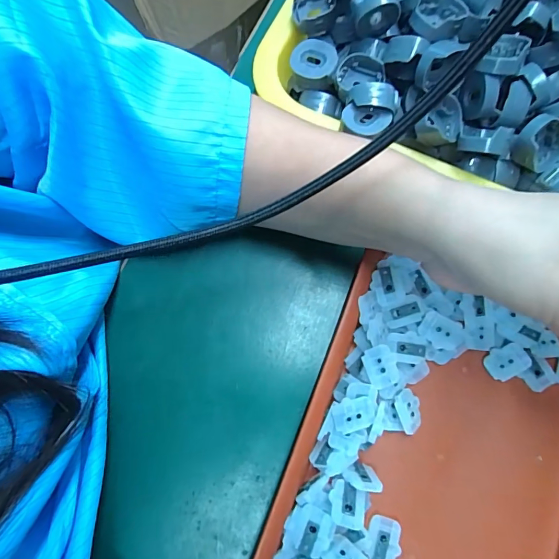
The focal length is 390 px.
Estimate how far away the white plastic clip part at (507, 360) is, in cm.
22.1
